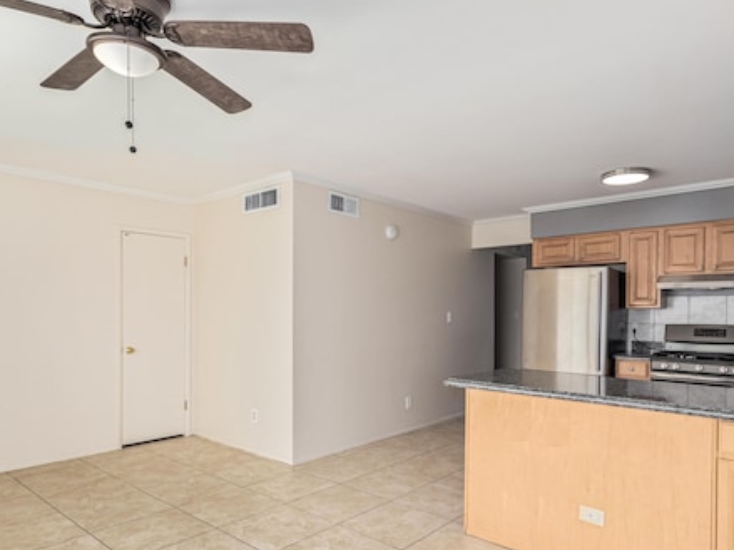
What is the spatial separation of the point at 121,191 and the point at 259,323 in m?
1.85

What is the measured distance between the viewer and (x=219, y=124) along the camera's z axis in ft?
10.3

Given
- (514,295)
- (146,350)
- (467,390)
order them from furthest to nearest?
(514,295), (146,350), (467,390)

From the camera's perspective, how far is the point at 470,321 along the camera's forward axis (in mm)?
6161

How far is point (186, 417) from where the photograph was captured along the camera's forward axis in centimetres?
515

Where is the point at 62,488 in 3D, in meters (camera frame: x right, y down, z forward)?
(-2.23, 1.58, 3.66)

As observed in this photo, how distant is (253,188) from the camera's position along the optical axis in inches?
182

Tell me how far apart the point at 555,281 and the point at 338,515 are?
3047 millimetres

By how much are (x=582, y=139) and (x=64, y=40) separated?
2.85m

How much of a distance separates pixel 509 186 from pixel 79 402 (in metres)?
4.30

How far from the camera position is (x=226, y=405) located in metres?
4.82

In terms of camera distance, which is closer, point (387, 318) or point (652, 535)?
point (652, 535)

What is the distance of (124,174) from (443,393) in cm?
396

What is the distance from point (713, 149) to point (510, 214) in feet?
8.24

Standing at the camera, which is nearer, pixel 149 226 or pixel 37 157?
pixel 37 157

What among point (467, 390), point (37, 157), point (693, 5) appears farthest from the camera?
point (37, 157)

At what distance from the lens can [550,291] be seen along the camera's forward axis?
482 centimetres

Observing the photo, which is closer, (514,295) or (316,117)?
(316,117)

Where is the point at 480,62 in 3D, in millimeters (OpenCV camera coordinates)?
(518, -952, 2266)

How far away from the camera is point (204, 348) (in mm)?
5119

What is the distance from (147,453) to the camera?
14.9ft

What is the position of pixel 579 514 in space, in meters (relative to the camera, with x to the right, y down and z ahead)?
(1.06, 1.19, 2.32)

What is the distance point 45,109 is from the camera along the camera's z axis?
2.97 metres
